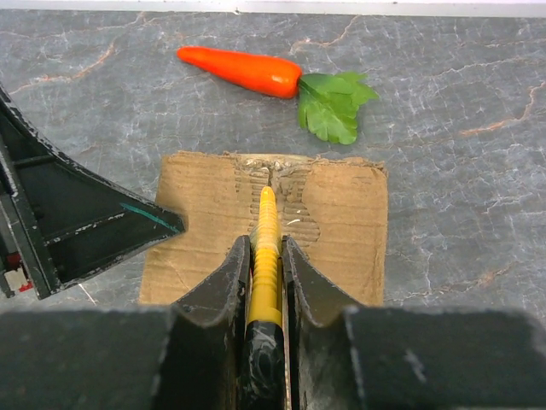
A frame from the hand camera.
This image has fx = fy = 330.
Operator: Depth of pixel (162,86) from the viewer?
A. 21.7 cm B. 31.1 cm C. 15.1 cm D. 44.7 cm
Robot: D. 44.7 cm
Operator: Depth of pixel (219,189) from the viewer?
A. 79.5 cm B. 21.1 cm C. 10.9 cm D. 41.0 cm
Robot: B. 21.1 cm
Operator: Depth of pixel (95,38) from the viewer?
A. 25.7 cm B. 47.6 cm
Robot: B. 47.6 cm
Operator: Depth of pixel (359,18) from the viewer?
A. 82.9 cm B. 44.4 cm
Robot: B. 44.4 cm
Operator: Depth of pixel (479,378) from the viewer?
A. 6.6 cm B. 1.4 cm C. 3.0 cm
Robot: C. 3.0 cm
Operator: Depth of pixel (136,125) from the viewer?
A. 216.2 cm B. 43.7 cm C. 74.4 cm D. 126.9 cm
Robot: B. 43.7 cm
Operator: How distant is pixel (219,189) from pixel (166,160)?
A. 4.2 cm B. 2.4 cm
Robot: A. 4.2 cm
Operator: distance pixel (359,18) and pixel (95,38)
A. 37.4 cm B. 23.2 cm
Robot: A. 37.4 cm
